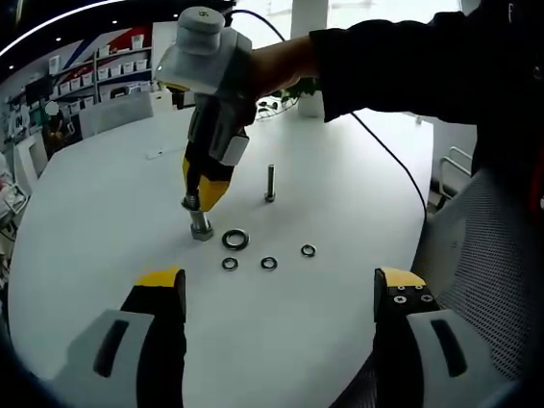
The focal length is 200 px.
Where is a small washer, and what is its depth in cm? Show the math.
Pixel: (234, 232)
Edges: (222, 240), (249, 240)
Size in pixels = 249 - 222 = 27 px
True size: about 3.5 cm
Depth = focal length * true size / size in pixels = 200 * 3.5 / 27 = 25.9 cm
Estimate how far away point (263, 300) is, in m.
0.181
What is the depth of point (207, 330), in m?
0.146
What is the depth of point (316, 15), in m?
2.065
